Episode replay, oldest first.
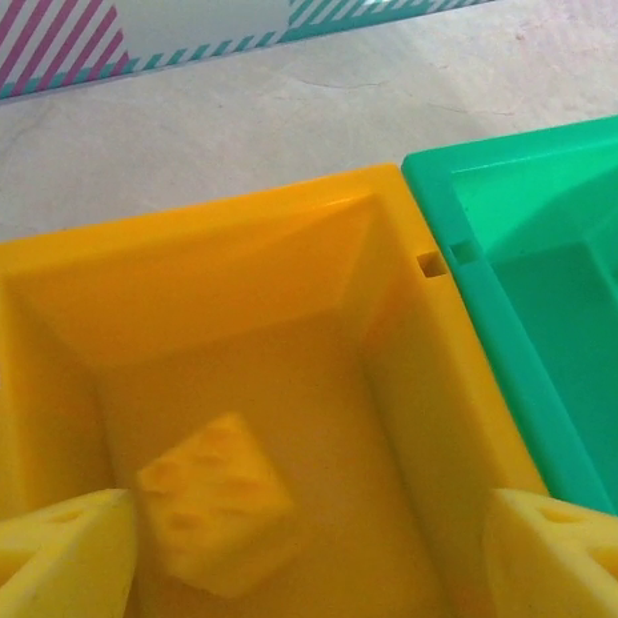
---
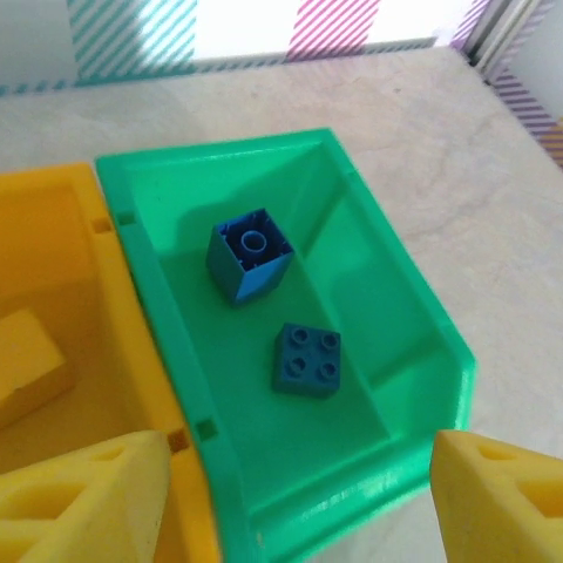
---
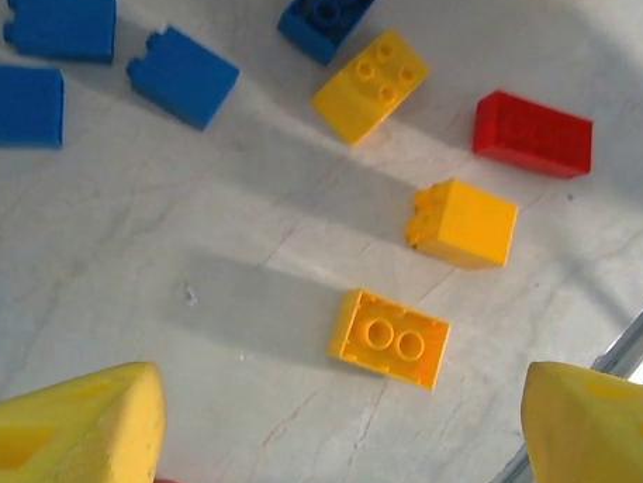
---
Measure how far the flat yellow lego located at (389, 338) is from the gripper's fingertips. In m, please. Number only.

0.160

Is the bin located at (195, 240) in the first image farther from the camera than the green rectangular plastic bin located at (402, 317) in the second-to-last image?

no

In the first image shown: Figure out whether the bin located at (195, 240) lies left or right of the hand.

left

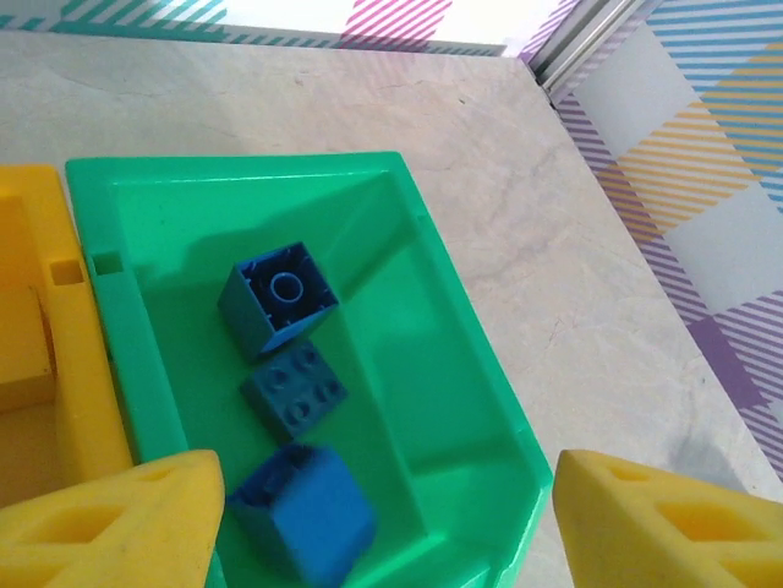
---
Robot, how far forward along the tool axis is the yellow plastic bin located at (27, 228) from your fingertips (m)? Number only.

0.055

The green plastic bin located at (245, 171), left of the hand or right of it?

left

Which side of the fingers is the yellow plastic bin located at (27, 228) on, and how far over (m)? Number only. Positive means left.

+0.097

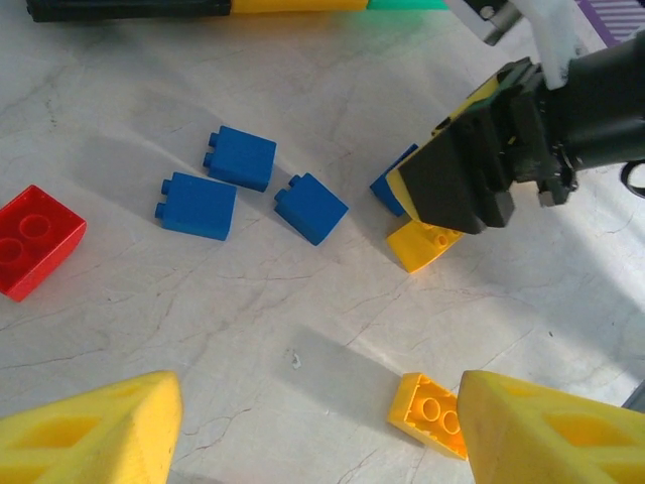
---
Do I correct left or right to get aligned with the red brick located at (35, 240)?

left

